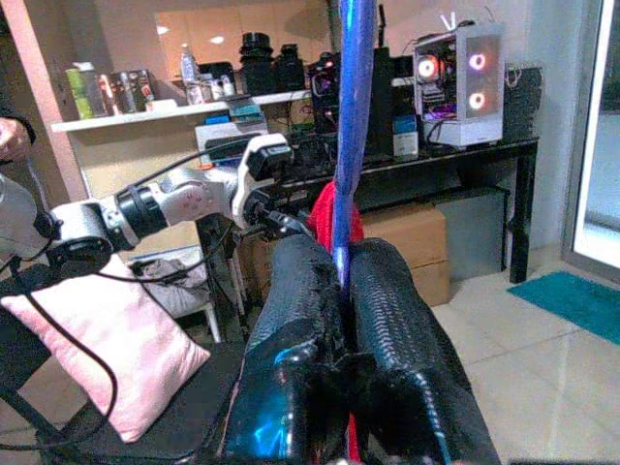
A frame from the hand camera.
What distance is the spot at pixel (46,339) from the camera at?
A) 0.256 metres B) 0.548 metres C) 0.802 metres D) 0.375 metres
C) 0.802 metres
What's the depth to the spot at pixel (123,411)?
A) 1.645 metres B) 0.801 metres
B) 0.801 metres
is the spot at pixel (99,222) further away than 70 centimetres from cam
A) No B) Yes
A) No
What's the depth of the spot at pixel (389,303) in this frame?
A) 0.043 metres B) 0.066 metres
B) 0.066 metres
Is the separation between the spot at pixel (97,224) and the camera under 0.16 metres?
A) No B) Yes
A) No
